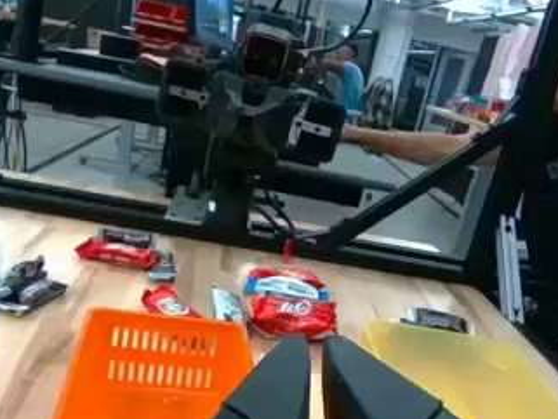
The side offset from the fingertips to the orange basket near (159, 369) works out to 0.09 m to the left.
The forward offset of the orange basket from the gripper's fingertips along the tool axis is 0.27 m.
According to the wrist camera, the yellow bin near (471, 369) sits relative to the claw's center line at 0.19 m down.
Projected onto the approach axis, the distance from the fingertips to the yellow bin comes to 0.31 m.
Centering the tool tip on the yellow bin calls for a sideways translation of 0.16 m to the right.
